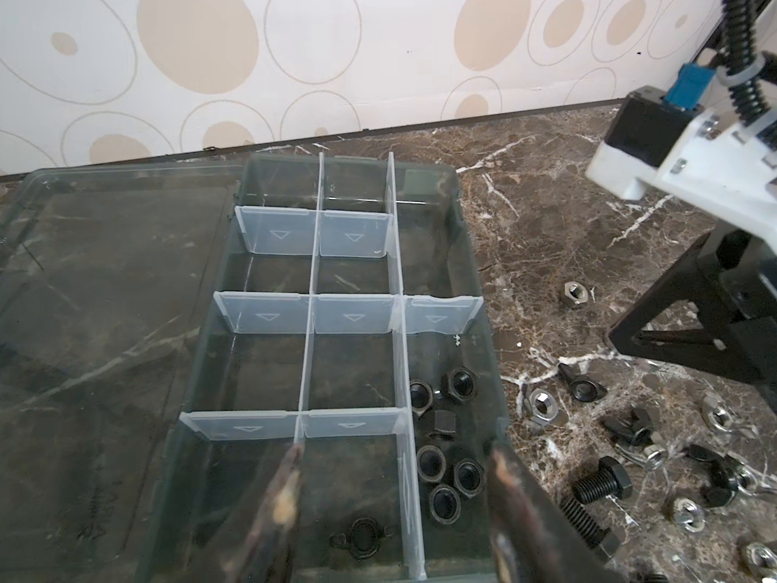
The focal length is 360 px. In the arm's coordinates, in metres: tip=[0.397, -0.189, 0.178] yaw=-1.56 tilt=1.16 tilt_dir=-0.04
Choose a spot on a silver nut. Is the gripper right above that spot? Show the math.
Silver nut: at (686, 512)
Going straight down, the gripper lands at: (363, 525)
Error right in the picture: about 0.218 m
Error up in the picture: about 0.009 m
Picture right, in the arm's axes = (cos(yaw), sin(yaw)) = (cos(-1.56), sin(-1.56)) = (0.011, -1.000)
Picture up, in the arm's axes = (-sin(yaw), cos(yaw)) = (1.000, 0.011)
Move = error right * picture right + error up * picture up = 0.218 * (0.011, -1.000) + 0.009 * (1.000, 0.011) = (0.011, -0.218) m
Target = tip + move = (0.397, -0.189) + (0.011, -0.218) = (0.408, -0.407) m
Length of the move = sqrt(0.011^2 + (-0.218)^2) = 0.218 m
Lined up (within 0.02 m)? 0.218 >= 0.02, so no
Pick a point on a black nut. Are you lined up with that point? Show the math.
Black nut: at (460, 379)
Going straight down, the gripper lands at: (363, 525)
Error right in the picture: about 0.068 m
Error up in the picture: about 0.085 m
Picture right, in the arm's axes = (cos(yaw), sin(yaw)) = (cos(-1.56), sin(-1.56)) = (0.011, -1.000)
Picture up, in the arm's axes = (-sin(yaw), cos(yaw)) = (1.000, 0.011)
Move = error right * picture right + error up * picture up = 0.068 * (0.011, -1.000) + 0.085 * (1.000, 0.011) = (0.086, -0.067) m
Target = tip + move = (0.397, -0.189) + (0.086, -0.067) = (0.483, -0.256) m
Length of the move = sqrt(0.086^2 + (-0.067)^2) = 0.109 m
Lined up (within 0.02 m)? 0.109 >= 0.02, so no
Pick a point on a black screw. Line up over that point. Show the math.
Black screw: at (611, 481)
Going straight down, the gripper lands at: (363, 525)
Error right in the picture: about 0.163 m
Error up in the picture: about 0.023 m
Picture right, in the arm's axes = (cos(yaw), sin(yaw)) = (cos(-1.56), sin(-1.56)) = (0.011, -1.000)
Picture up, in the arm's axes = (-sin(yaw), cos(yaw)) = (1.000, 0.011)
Move = error right * picture right + error up * picture up = 0.163 * (0.011, -1.000) + 0.023 * (1.000, 0.011) = (0.025, -0.163) m
Target = tip + move = (0.397, -0.189) + (0.025, -0.163) = (0.422, -0.352) m
Length of the move = sqrt(0.025^2 + (-0.163)^2) = 0.165 m
Already lined up (within 0.02 m)? 0.165 >= 0.02, so no
